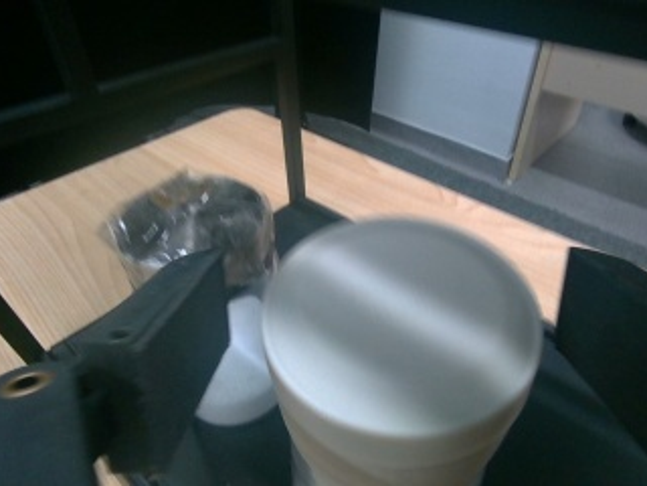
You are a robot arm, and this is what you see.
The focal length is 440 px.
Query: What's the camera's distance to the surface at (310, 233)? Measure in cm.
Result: 36.0 centimetres
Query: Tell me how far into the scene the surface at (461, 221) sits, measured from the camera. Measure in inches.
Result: 15.1 inches
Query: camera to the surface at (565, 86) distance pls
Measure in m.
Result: 1.288 metres
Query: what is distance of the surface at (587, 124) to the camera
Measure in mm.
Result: 1938 millimetres
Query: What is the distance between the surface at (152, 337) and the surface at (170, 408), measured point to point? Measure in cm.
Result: 1.5 centimetres
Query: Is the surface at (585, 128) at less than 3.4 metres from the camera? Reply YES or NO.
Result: YES
